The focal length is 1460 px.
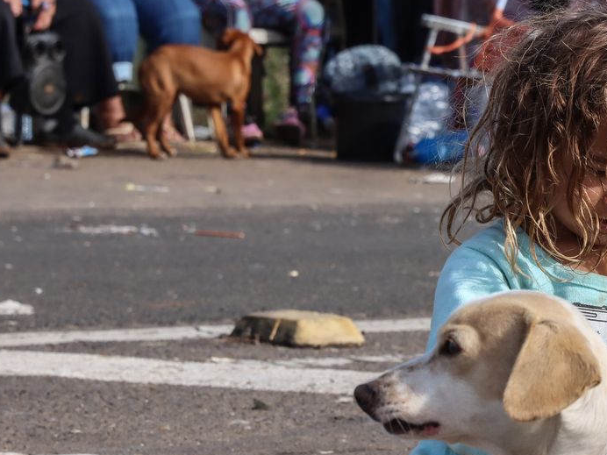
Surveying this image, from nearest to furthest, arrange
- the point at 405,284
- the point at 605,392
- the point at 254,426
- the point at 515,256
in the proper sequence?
1. the point at 605,392
2. the point at 515,256
3. the point at 254,426
4. the point at 405,284

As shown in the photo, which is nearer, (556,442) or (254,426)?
(556,442)

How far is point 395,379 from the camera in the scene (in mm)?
2440

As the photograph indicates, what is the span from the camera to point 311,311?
580 centimetres

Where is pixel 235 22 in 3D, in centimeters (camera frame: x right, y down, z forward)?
(-61, -183, 1301)

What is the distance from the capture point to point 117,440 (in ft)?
13.7

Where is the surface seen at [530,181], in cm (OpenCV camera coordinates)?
(45, -9, 287)

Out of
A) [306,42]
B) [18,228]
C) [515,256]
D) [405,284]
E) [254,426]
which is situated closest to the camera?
[515,256]

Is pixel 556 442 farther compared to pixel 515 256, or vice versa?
pixel 515 256

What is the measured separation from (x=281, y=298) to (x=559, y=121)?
352 cm

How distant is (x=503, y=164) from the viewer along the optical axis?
2.89m

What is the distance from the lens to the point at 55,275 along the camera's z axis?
21.7 ft

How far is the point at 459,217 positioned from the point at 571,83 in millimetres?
5732

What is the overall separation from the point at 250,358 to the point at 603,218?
253 cm

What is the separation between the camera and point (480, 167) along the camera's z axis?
3027 millimetres

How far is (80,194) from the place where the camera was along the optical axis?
945cm

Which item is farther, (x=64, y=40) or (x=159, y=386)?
(x=64, y=40)

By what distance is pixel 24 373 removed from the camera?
485 cm

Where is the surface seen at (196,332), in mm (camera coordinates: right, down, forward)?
(-409, 401, 5582)

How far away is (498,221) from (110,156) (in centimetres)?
899

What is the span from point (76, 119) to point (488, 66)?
770cm

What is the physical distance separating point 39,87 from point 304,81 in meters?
3.10

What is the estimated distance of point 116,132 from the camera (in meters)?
12.9
